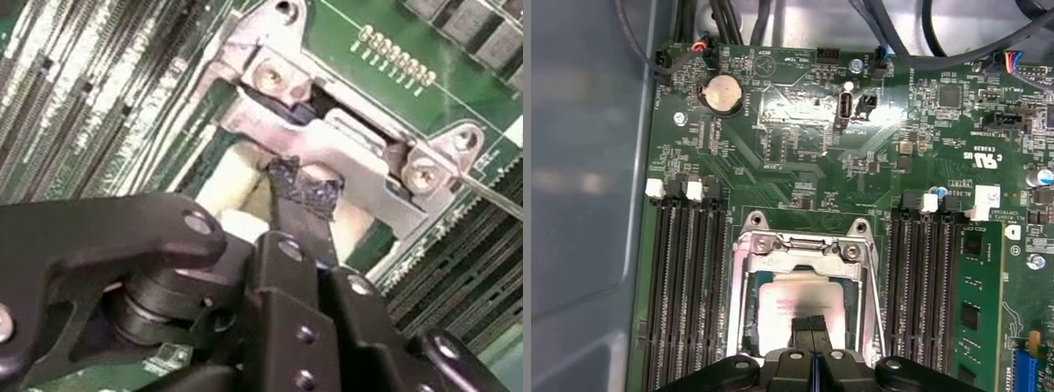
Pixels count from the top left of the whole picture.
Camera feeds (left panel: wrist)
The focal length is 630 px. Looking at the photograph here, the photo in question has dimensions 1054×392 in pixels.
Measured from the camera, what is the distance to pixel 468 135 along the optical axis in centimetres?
16.1

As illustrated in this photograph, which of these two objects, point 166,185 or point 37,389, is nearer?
point 166,185

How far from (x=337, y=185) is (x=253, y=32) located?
4.1 centimetres

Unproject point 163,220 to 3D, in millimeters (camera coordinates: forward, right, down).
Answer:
(108, -17, 4)

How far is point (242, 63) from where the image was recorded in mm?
148

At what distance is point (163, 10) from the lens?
0.142 meters

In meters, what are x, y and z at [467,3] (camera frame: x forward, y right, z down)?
(0.139, 0.044, -0.041)

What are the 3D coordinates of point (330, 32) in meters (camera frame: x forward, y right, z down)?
(0.147, 0.016, -0.037)

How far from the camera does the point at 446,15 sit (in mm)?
140

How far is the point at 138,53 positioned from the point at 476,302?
0.391ft

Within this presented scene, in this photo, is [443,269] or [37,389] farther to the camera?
[37,389]

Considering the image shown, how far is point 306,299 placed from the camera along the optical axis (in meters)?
0.106

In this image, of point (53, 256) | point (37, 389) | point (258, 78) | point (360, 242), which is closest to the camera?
point (53, 256)

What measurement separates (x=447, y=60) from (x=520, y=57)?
0.016 metres

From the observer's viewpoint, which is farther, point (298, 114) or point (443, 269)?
point (443, 269)

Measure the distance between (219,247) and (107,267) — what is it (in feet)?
0.078

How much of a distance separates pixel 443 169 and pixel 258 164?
47mm

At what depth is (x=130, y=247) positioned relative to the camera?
0.316 feet

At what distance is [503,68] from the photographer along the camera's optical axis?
14.9 centimetres

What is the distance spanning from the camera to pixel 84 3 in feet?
0.459

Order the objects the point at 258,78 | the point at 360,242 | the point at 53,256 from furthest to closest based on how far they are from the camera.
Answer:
the point at 360,242 > the point at 258,78 > the point at 53,256

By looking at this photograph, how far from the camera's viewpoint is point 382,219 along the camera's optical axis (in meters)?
0.164
